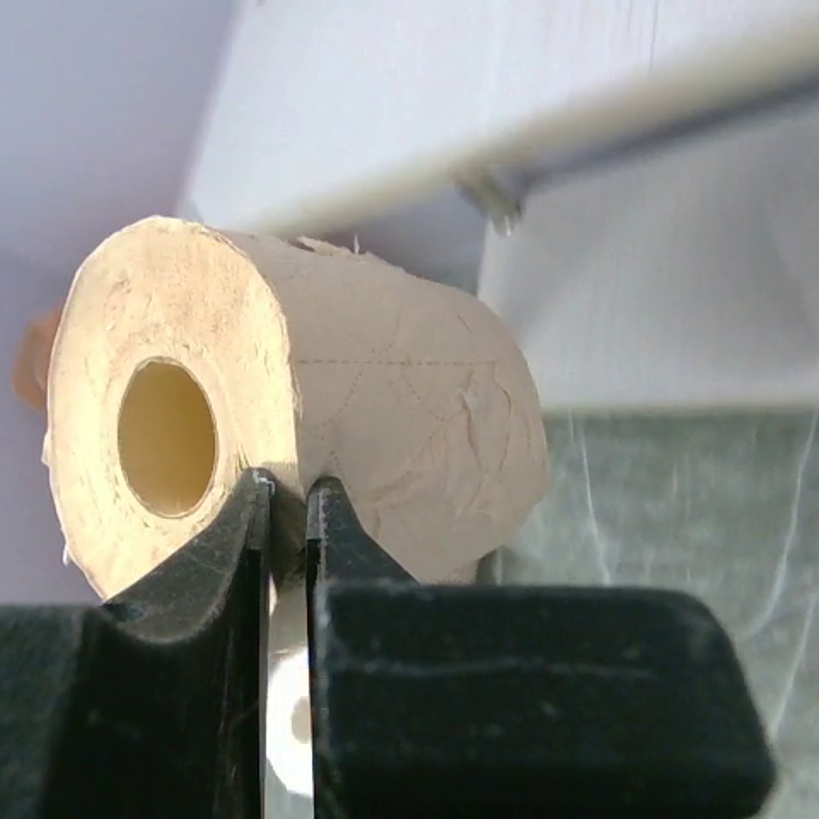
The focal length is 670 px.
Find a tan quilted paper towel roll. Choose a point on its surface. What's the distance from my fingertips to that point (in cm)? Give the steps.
Where the fingertips would meet: at (312, 480), depth ≈ 14.9 cm
Tan quilted paper towel roll: at (217, 354), depth ≈ 15.4 cm
Ahead = object depth - fingertip depth = 15.4 - 14.9 = 0.5 cm
Right of the fingertips ≈ -2.2 cm
Down from the fingertips ≈ -2.8 cm
Straight-line distance = sqrt(ahead^2 + right^2 + down^2) = sqrt(0.5^2 + (-2.2)^2 + (-2.8)^2) = 3.6 cm
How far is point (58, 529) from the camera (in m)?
0.83
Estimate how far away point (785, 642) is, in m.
0.41
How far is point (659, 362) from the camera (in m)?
0.45
